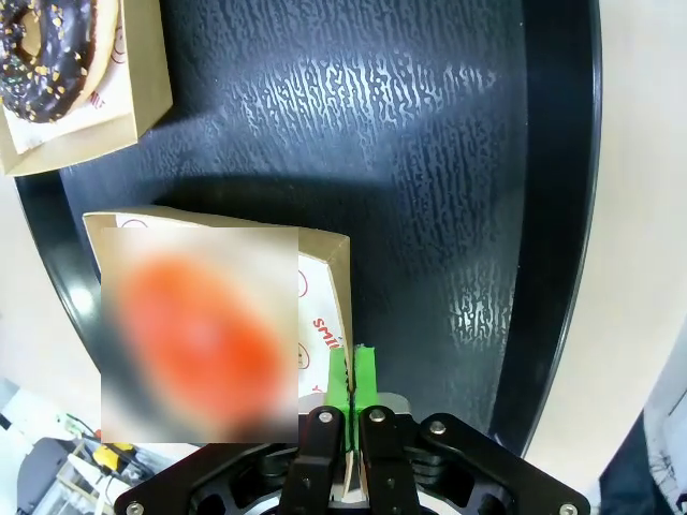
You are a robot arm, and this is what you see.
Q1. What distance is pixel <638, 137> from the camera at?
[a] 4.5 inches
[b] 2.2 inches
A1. a

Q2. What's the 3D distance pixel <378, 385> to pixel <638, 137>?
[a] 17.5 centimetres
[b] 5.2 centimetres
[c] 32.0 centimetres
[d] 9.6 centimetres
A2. a

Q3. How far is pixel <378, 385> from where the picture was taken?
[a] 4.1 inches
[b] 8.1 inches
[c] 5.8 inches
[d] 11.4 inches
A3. b

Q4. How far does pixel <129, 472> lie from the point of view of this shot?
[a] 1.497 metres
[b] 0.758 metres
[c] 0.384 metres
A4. b

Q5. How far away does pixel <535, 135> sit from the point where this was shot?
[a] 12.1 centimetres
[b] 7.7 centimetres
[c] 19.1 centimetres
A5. a

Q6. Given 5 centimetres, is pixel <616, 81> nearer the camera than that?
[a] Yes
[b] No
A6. b

